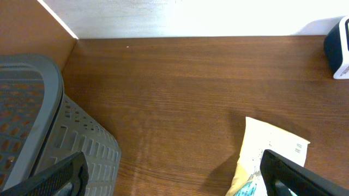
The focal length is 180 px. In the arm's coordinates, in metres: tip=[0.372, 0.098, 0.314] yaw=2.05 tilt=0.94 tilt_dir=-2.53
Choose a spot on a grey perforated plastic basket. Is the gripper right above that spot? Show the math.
Grey perforated plastic basket: at (32, 109)
Where the gripper would land: (200, 181)
Gap right in the picture: about -0.317 m
Gap up in the picture: about 0.122 m
Picture right, in the arm's axes = (cos(yaw), sin(yaw)) = (cos(2.05), sin(2.05)) = (-0.461, 0.887)
Picture up, in the arm's axes = (-sin(yaw), cos(yaw)) = (-0.887, -0.461)
Move = gap right * picture right + gap up * picture up = -0.317 * (-0.461, 0.887) + 0.122 * (-0.887, -0.461) = (0.038, -0.337) m
Target = tip + move = (0.372, 0.098) + (0.038, -0.337) = (0.410, -0.239) m
Length of the move = sqrt(0.038^2 + (-0.337)^2) = 0.339 m
Lined up (within 0.02 m)? 0.339 >= 0.02, so no
